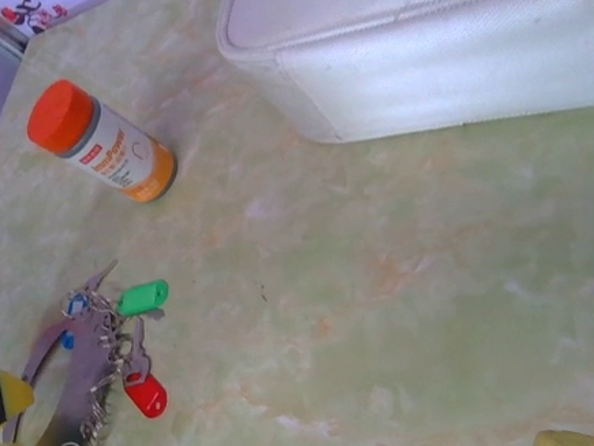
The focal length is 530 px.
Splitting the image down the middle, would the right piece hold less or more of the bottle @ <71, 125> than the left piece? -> less
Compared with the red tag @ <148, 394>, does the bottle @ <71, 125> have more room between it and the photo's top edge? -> no
